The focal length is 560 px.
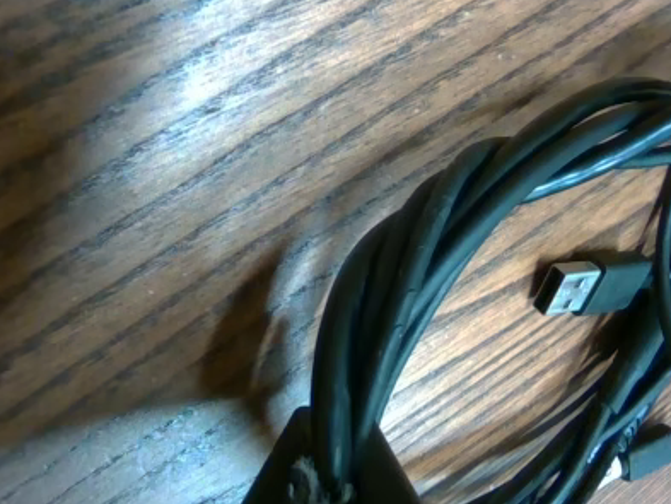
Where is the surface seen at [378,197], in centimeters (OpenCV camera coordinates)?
(0.8, -1.0, 10.0)

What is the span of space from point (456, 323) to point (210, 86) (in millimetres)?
73

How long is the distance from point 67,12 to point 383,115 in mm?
49

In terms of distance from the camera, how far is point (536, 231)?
0.403ft

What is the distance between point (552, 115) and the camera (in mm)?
94

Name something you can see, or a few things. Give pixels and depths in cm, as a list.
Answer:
- USB plug [579, 286]: 12.8 cm

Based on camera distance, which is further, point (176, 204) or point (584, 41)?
point (584, 41)

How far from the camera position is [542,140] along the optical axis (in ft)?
0.30

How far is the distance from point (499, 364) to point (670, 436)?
0.09 meters

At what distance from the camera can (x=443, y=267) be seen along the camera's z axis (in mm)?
89

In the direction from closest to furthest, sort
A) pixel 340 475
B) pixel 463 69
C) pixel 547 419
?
pixel 340 475 < pixel 463 69 < pixel 547 419

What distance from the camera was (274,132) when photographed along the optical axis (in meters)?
0.09

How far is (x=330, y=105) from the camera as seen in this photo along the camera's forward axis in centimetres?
8.9

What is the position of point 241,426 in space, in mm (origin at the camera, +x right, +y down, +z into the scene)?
(-17, 32, 104)

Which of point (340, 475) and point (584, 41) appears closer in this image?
point (340, 475)

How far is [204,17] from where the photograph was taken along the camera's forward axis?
7.5 cm

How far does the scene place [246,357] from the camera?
0.10 m

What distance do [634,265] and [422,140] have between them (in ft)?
0.24
